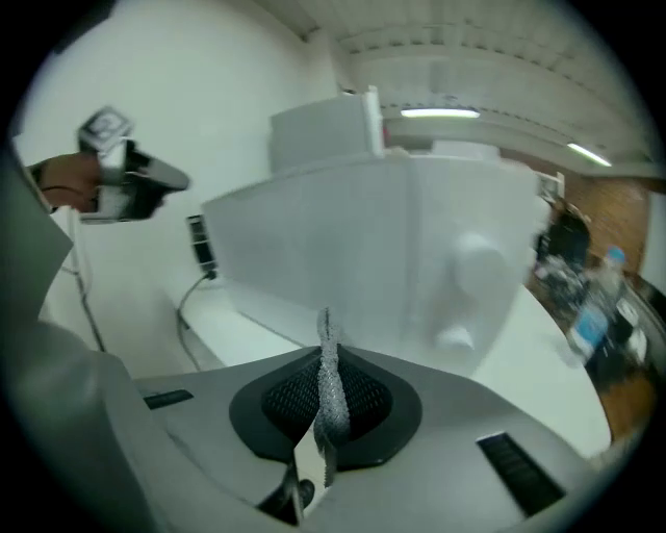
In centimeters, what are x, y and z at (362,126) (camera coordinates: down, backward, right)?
(-60.4, -55.7, 13.3)

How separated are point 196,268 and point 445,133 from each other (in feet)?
16.03

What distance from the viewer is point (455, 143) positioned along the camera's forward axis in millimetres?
2669

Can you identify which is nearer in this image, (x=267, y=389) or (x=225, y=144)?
(x=267, y=389)

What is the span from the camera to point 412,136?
9.641 ft

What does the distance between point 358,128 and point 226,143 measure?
646 millimetres

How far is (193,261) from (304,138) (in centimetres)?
74.9

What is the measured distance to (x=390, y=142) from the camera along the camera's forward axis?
10.527 ft

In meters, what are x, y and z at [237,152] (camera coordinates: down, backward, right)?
(-0.592, -0.660, -0.498)

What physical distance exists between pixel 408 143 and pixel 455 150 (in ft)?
3.86

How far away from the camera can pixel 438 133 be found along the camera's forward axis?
8.692ft

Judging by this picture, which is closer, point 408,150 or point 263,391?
point 263,391

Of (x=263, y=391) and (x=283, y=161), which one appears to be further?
(x=283, y=161)

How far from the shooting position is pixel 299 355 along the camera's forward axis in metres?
0.09

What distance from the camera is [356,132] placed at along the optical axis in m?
0.58

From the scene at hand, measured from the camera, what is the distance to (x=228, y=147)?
0.60 meters

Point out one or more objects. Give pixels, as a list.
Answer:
- cloth (330, 377)

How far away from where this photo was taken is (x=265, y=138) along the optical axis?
79.3cm
